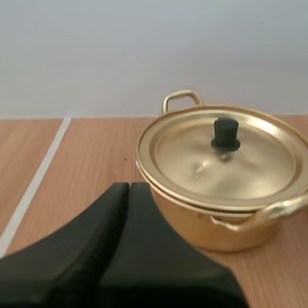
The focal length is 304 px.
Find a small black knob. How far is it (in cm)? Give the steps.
Position in the image: (224, 133)
Edge pixels: (225, 117), (225, 151)
Apparent size = 151 - 117 = 34 px
Real size ≈ 3.2 cm
Distance from the camera = focal length · real size / apparent size = 304 · 3.2 / 34 = 28.6 cm
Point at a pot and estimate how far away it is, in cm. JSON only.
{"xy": [217, 228], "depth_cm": 24.6}
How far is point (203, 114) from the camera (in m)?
0.354
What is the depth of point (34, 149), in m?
0.427
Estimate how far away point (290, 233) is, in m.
0.293
